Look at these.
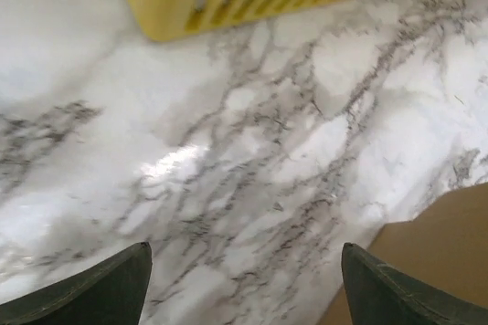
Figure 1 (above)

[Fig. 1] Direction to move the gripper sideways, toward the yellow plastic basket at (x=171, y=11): left.
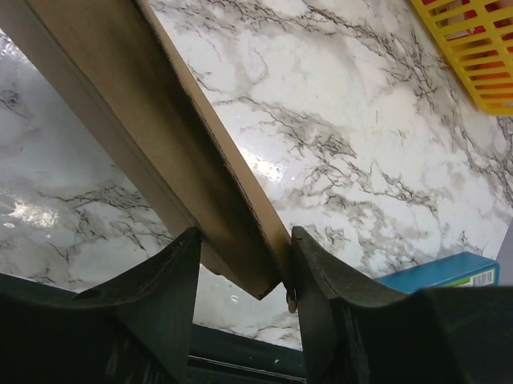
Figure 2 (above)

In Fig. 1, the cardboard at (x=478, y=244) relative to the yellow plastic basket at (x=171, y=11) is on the right.
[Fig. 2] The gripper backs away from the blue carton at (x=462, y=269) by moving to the left.
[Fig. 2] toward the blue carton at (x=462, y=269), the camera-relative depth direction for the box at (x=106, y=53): farther
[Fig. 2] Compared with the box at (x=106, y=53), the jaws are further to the right in the image.
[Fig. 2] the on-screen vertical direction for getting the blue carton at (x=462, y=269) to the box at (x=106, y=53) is up
